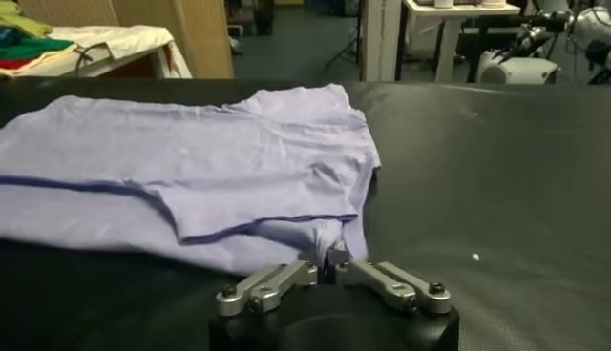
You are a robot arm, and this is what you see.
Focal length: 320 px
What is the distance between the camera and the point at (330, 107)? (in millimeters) Around 481 mm.
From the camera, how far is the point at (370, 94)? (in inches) Approximately 20 in.
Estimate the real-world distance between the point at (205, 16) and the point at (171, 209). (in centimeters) Approximately 235 cm.
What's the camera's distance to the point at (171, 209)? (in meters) Roughly 0.29 m.
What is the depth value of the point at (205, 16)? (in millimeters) It's roughly 2220 mm from the lens.
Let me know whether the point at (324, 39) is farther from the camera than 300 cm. yes
